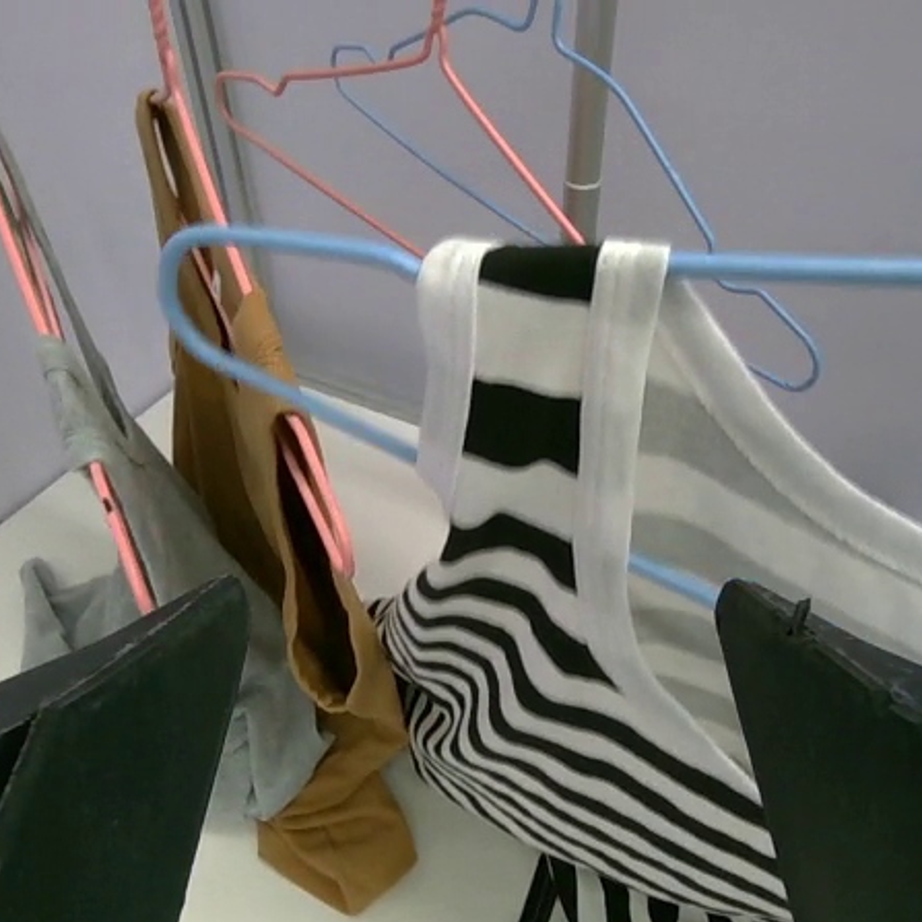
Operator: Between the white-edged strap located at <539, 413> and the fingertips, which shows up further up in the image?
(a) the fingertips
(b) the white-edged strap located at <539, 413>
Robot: b
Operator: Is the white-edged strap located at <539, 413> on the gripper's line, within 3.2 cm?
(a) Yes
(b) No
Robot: a
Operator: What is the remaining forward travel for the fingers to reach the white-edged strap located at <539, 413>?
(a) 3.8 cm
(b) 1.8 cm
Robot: a
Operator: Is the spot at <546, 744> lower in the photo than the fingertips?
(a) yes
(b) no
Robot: a
